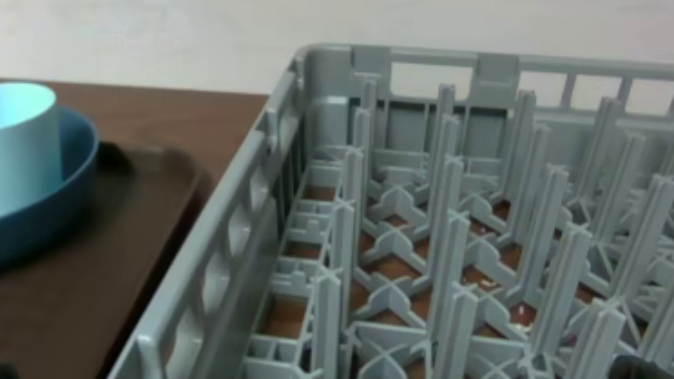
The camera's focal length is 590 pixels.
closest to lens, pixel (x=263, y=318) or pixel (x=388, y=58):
pixel (x=263, y=318)
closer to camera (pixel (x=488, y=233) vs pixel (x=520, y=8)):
pixel (x=488, y=233)
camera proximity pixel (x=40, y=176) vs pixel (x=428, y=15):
pixel (x=40, y=176)
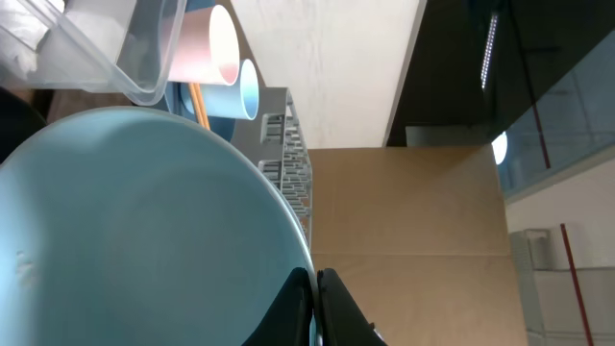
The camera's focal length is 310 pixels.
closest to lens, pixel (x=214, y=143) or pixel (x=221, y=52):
pixel (x=214, y=143)
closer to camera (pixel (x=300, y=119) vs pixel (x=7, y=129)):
pixel (x=7, y=129)
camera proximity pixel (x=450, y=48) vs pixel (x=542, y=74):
pixel (x=450, y=48)
